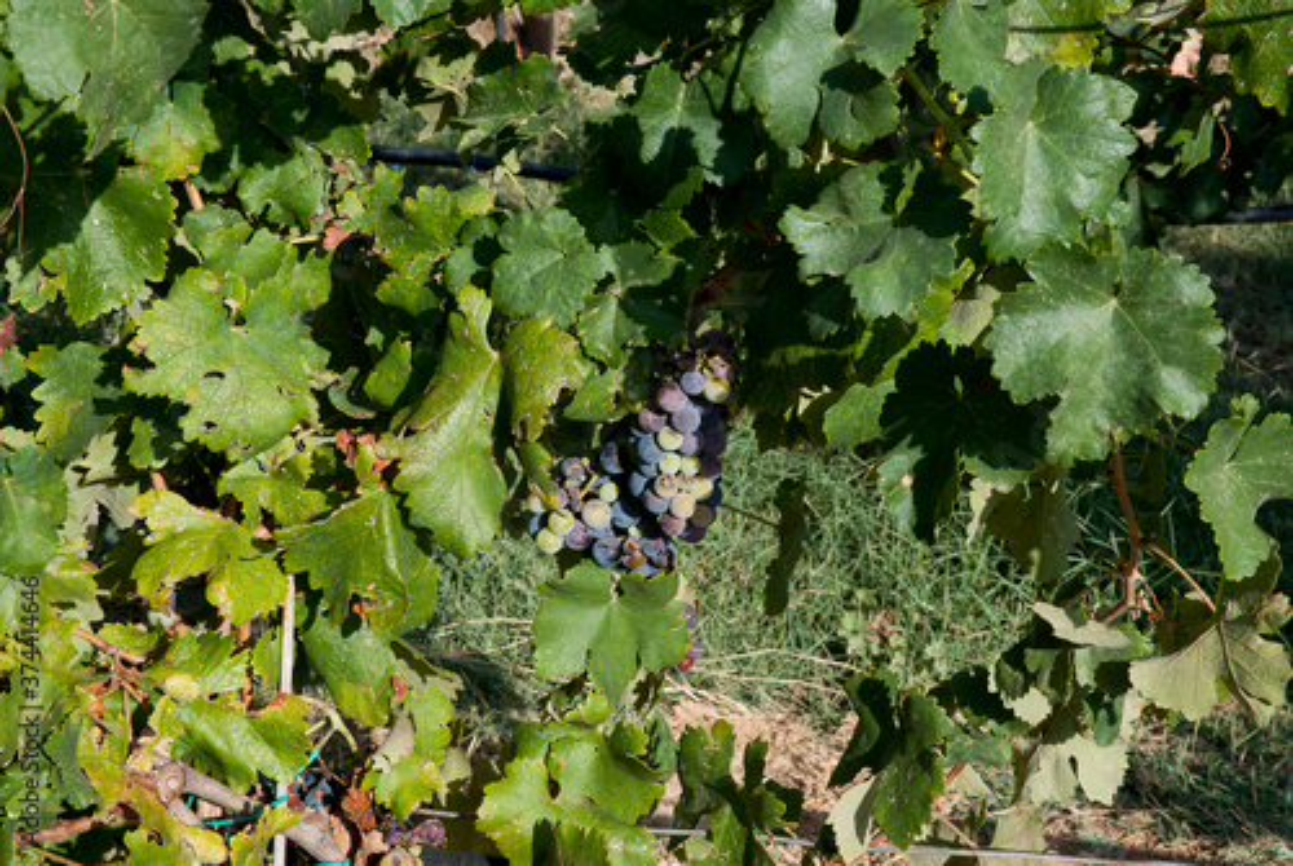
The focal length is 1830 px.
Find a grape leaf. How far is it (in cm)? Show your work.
Position in the image: (456, 440)
Edge pixels: (448, 549), (469, 288)
Size in the image = sqrt((469 - 448)**2 + (549 - 288)**2) = 262 px
Physical size ~ 13.8 cm
Depth = focal length * physical size / size in the image = 1830 * 13.8 / 262 = 96.4 cm
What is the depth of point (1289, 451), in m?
1.041
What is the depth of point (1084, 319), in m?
0.932
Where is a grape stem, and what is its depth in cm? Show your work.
Position in the image: (940, 115)
Edge pixels: (903, 68), (976, 179)
Size in the image = sqrt((976 - 903)**2 + (179 - 68)**2) = 133 px
Physical size ~ 6.9 cm
Depth = focal length * physical size / size in the image = 1830 * 6.9 / 133 = 94.9 cm
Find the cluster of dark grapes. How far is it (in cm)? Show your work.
Position in the image: (647, 474)
Edge pixels: (585, 554), (730, 339)
Size in the image = sqrt((730 - 585)**2 + (554 - 339)**2) = 259 px
Physical size ~ 15.3 cm
Depth = focal length * physical size / size in the image = 1830 * 15.3 / 259 = 108.1 cm
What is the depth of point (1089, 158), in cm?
90.3
